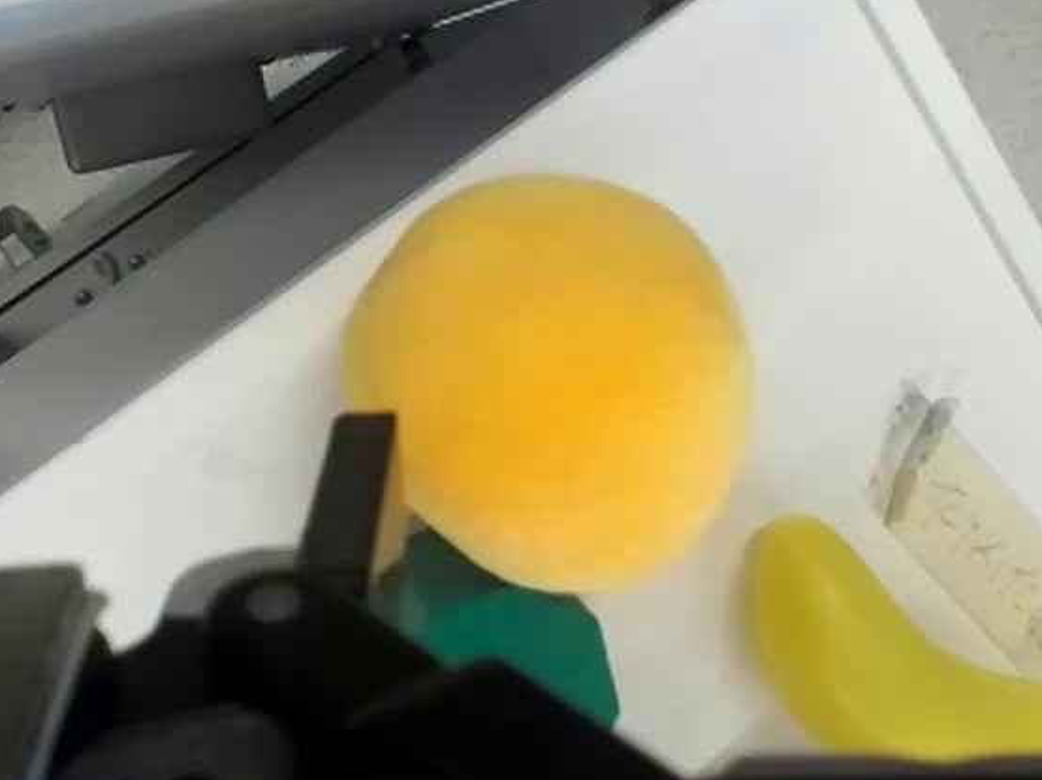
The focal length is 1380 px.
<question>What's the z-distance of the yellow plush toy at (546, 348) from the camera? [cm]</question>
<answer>The yellow plush toy at (546, 348) appears at a camera distance of 20.1 centimetres.</answer>
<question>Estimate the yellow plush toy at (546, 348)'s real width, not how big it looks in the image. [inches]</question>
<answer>The breadth of the yellow plush toy at (546, 348) is about 2.5 inches.</answer>
